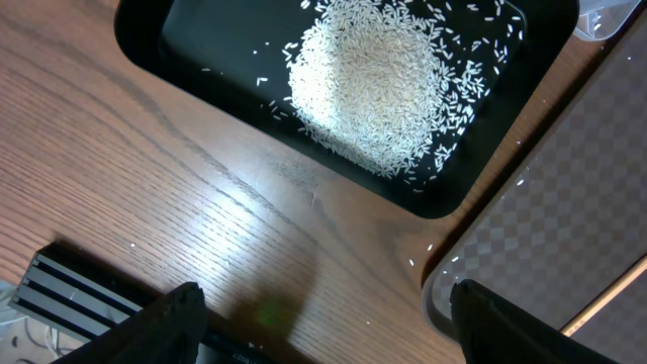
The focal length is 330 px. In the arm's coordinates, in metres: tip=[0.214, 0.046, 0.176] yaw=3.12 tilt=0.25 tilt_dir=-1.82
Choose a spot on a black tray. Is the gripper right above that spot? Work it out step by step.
Black tray: pixel (176, 40)
Where the gripper would land: (311, 174)
Offset right in the image ≈ -0.105 m
Offset up in the image ≈ 0.105 m
Image right, in the arm's axes = (cos(yaw), sin(yaw)) = (cos(3.12), sin(3.12)) = (-1.000, 0.022)
Image up, in the arm's axes = (-sin(yaw), cos(yaw)) = (-0.022, -1.000)
Move = offset right * image right + offset up * image up = -0.105 * (-1.000, 0.022) + 0.105 * (-0.022, -1.000) = (0.103, -0.107) m
Goal = tip + move = (0.214, 0.046) + (0.103, -0.107) = (0.317, -0.061) m
Length of the move = sqrt(0.103^2 + (-0.107)^2) = 0.149 m
Lined up (within 0.02 m)? 0.149 >= 0.02, so no
